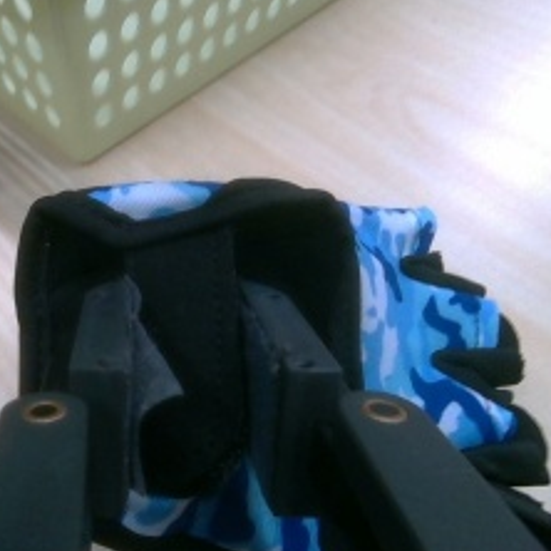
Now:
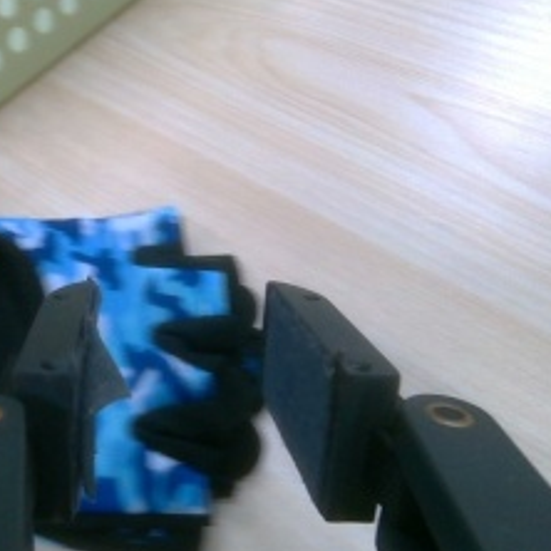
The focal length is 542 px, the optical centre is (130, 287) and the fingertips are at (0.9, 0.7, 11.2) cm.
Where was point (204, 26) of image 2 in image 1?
[348, 74]
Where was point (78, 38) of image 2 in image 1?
[225, 68]
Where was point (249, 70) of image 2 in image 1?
[395, 127]
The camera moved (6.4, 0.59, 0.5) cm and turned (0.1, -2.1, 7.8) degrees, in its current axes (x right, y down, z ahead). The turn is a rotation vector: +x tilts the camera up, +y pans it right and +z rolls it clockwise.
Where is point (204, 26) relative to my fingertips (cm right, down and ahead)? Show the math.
In image 1: (348, 74)
Lens distortion: small
Corrected for the turn = (348, 74) rotated by (-0.1, 2.1, -7.8) degrees = (340, 43)
Disparity in x = 340 - 204 = 136 px
Pixels from centre = 340 - 130 = 210 px
Depth = (focal length * move right - pixels from centre * move ahead) / disparity = (542 * 6.4 - 210 * 0.5) / 136 = (3468.8 - 105) / 136 = 3363.8 / 136 = 24.7 cm
Right of the camera = (x - centre x) * depth / focal length = (204 - 130) * 24.7 / 542 = 3.4 cm
Down from the camera = (y - centre y) * depth / focal length = (26 - 287) * 24.7 / 542 = -11.9 cm
Offset = (right, down, depth) - fingertips = (3.4, -11.9, 24.7) - (0.9, 0.7, 11.2) = (2.5, -12.6, 13.5) cm
Between the fingers? no
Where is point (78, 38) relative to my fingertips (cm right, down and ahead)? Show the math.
In image 1: (225, 68)
Lens distortion: small
Corrected for the turn = (225, 68) rotated by (-0.1, 2.1, -7.8) degrees = (215, 55)
Disparity in x = 215 - 78 = 137 px
Pixels from centre = 215 - 130 = 85 px
Depth = (focal length * move right - pixels from centre * move ahead) / disparity = (542 * 6.4 - 85 * 0.5) / 137 = (3468.8 - 42.5) / 137 = 3426.3 / 137 = 25.0 cm
Right of the camera = (x - centre x) * depth / focal length = (78 - 130) * 25.0 / 542 = -2.4 cm
Down from the camera = (y - centre y) * depth / focal length = (38 - 287) * 25.0 / 542 = -11.5 cm
Offset = (right, down, depth) - fingertips = (-2.4, -11.5, 25.0) - (0.9, 0.7, 11.2) = (-3.3, -12.2, 13.8) cm
Between the fingers? no
